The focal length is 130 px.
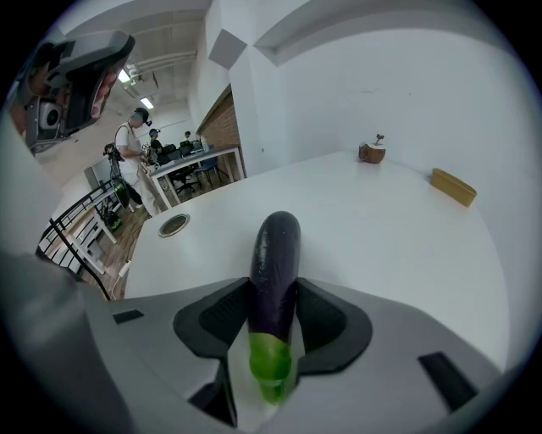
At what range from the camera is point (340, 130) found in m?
0.532

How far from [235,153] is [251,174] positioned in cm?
85.5

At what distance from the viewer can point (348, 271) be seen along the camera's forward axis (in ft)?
0.383

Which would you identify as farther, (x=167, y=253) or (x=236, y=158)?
(x=236, y=158)

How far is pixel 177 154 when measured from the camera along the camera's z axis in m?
2.523

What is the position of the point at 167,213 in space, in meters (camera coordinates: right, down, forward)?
(-0.256, -0.006, 0.259)

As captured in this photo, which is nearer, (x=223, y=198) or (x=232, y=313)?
(x=232, y=313)

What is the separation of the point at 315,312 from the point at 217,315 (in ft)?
0.204

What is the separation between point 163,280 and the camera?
12.3 centimetres

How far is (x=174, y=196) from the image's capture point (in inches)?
97.24

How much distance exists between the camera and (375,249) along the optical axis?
13.0 centimetres

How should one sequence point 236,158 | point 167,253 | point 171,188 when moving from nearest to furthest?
point 167,253
point 236,158
point 171,188

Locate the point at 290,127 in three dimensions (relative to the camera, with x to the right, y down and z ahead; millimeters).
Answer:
(124, -629, 803)

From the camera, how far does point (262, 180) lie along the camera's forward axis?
13.12 inches

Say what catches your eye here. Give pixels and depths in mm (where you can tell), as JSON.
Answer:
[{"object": "tabletop", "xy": [381, 229], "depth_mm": 153}, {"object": "small brown pot", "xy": [370, 153], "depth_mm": 364}, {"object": "dark purple eggplant", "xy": [276, 255], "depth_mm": 106}, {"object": "flat yellow tray", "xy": [453, 186]}]

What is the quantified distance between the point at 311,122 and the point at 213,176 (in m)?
3.432

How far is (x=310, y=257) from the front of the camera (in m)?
0.138

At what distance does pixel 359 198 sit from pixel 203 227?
0.293m
